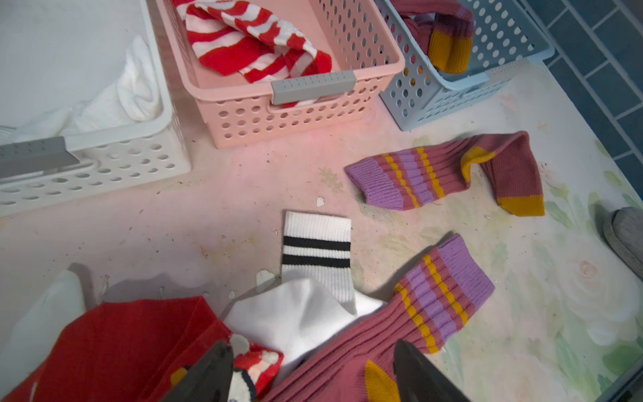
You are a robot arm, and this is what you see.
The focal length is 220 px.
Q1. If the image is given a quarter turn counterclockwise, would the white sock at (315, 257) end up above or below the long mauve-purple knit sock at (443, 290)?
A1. Below.

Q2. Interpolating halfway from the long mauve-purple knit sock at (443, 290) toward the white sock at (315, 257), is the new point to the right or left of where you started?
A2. Left.

